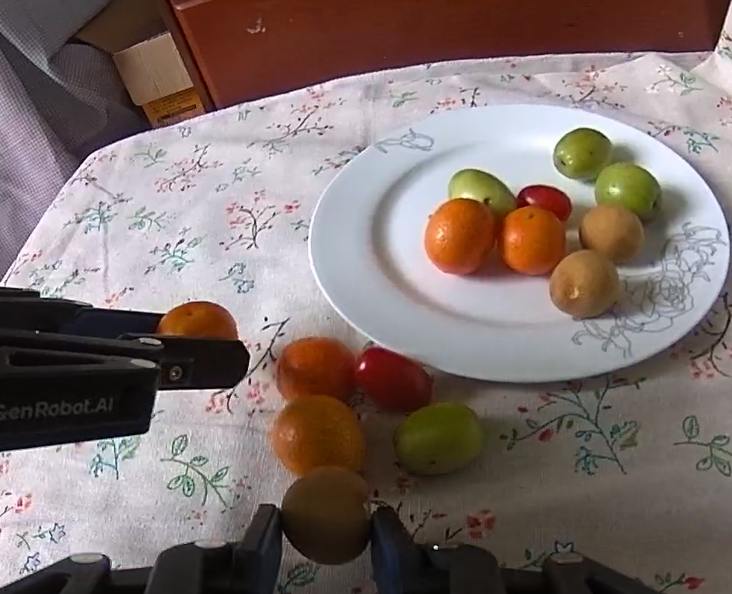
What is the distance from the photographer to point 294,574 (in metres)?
0.173

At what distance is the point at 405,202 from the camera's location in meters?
0.300

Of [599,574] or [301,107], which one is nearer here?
[599,574]

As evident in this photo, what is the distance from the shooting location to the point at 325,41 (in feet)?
1.325

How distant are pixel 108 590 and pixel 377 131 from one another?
0.334 meters

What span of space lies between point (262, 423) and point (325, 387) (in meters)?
0.037

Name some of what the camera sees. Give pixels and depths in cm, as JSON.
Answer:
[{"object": "brown fruit", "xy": [326, 516], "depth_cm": 13.0}]

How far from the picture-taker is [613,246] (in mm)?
227

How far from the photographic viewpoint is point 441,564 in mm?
93

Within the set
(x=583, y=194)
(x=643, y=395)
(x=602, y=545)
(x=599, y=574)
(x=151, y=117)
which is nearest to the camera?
(x=599, y=574)

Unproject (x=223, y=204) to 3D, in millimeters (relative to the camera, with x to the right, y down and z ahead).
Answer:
(-91, -62, 358)

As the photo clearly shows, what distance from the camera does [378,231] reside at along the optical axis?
0.937ft

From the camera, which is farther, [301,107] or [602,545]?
[301,107]

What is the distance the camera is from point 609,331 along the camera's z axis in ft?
0.680

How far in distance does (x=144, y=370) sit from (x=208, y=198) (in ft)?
0.829

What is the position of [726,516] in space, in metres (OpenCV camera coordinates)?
(0.124, 0.068, 0.152)

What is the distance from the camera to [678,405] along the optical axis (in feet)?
0.613

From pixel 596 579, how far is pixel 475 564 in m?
0.021
